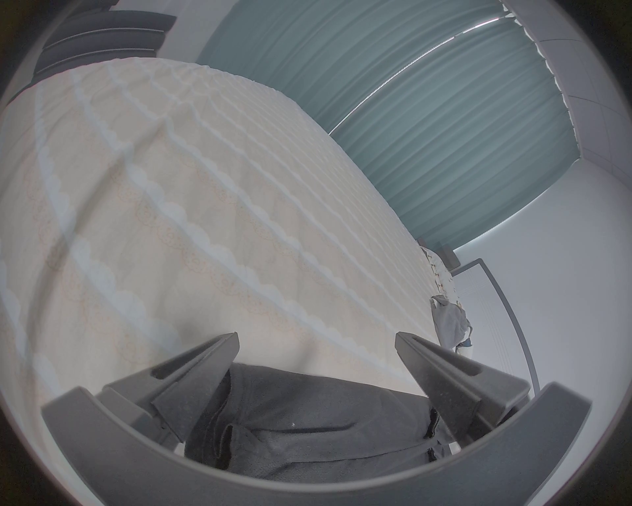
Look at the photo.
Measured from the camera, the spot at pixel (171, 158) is 13.2 cm away.
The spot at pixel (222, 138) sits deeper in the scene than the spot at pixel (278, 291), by 4.4 cm.
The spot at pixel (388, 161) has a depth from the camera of 127.7 cm.
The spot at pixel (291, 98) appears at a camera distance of 111.5 cm.
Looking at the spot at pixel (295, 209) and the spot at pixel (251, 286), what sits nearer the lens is the spot at pixel (251, 286).
